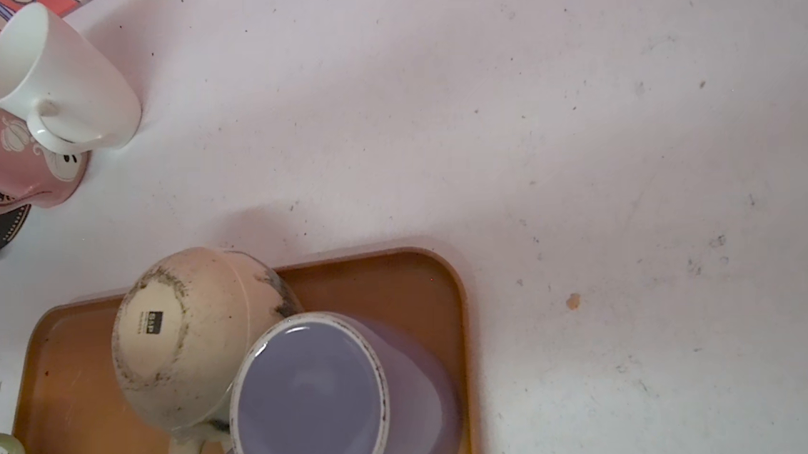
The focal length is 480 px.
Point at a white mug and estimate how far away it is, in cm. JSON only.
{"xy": [53, 83], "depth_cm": 36.8}
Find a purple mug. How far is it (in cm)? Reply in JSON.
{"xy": [344, 436], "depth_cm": 18.7}
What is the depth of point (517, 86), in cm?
28.1
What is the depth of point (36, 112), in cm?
36.1
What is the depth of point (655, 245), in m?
0.228
